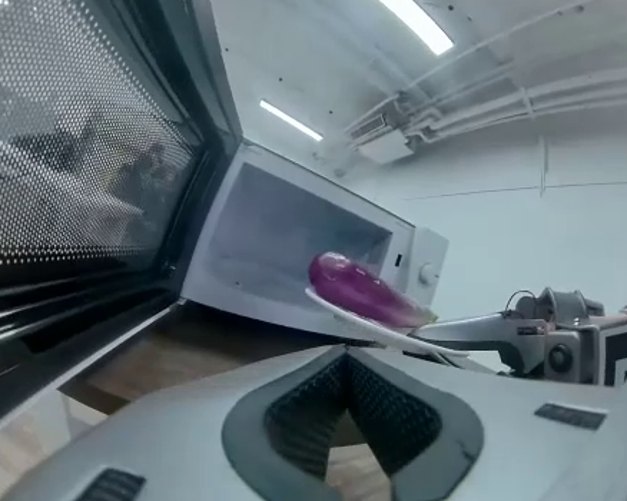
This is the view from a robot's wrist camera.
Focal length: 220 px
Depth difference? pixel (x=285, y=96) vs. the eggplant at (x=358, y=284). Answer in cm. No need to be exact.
Around 324 centimetres

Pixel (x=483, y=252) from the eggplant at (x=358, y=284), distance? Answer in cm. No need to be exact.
Around 215 centimetres

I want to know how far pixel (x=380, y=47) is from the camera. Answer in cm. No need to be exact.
Around 191 centimetres

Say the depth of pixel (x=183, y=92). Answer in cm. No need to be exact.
Around 13 centimetres

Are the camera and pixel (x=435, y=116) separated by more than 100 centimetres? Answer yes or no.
Yes

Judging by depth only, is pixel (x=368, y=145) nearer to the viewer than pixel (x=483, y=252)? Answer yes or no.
No

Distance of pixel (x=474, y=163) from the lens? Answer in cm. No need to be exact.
Around 200 centimetres

